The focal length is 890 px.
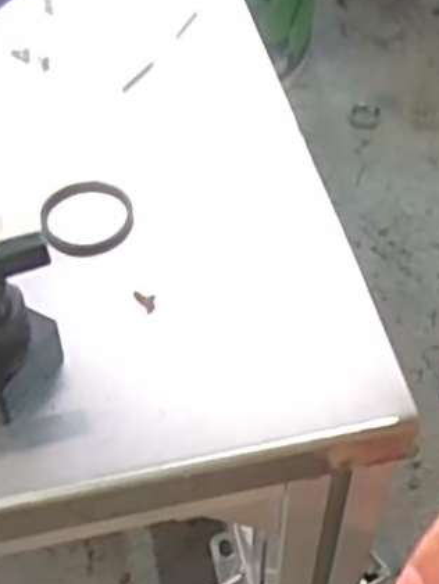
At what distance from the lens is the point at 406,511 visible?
2.125 ft

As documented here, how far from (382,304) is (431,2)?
469 millimetres

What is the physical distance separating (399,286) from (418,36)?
375mm

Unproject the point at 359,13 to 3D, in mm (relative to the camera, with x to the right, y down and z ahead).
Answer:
(160, -317, 1053)

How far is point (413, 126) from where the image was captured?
0.926 m

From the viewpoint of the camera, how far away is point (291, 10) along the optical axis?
86.7 cm

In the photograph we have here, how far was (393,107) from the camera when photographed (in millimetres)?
941

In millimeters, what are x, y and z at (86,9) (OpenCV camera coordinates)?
(-59, -125, 409)

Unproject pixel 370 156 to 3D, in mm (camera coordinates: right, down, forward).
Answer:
(148, -132, 891)

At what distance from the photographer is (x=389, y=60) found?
0.995 metres

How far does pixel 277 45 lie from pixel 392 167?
0.166 m

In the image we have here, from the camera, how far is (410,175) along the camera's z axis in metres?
0.869

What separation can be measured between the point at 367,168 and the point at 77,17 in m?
0.518

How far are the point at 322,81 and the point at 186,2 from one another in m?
0.582

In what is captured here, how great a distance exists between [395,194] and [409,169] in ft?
0.128

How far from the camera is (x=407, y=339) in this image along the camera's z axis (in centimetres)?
74.8

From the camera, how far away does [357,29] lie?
40.63 inches

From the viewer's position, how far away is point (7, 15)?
1.353 ft
